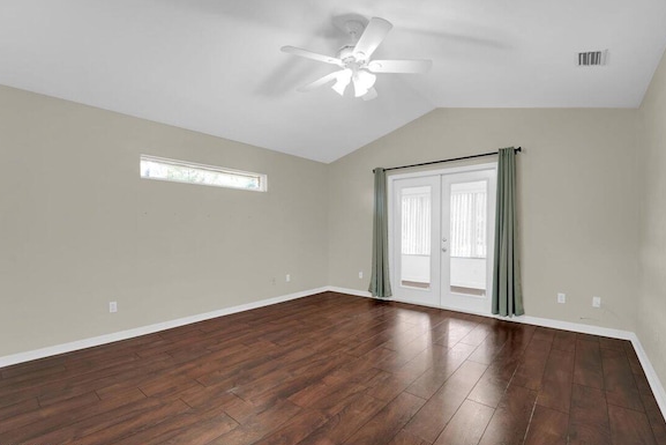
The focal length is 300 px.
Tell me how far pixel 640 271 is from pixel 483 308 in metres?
1.74

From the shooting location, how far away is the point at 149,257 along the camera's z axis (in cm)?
367

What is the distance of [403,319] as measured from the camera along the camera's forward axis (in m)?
4.30

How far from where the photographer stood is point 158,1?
2.23 meters

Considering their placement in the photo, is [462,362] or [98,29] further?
[462,362]

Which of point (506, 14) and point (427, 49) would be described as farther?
point (427, 49)

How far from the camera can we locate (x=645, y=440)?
1897 mm

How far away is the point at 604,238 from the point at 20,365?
6.31m

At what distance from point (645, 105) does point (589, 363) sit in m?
2.63

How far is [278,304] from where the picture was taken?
16.8 ft

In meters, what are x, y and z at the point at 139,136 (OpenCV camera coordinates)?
(-2.36, -1.03, 3.62)

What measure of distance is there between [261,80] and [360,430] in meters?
3.41

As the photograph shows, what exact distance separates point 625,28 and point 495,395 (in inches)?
113

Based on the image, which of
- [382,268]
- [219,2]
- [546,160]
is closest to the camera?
[219,2]

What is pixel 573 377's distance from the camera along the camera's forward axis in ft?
8.78

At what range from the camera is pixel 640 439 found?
190cm

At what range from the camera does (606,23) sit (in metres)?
2.30

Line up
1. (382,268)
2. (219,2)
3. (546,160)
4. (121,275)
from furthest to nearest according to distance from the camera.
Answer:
1. (382,268)
2. (546,160)
3. (121,275)
4. (219,2)

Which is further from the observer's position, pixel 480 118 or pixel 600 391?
pixel 480 118

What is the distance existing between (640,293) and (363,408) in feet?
10.8

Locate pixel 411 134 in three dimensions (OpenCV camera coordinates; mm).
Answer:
(1315, -1480, 5248)

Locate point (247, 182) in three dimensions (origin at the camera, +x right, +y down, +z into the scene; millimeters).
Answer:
(-1397, -649, 4902)

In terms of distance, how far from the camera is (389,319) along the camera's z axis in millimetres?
4289
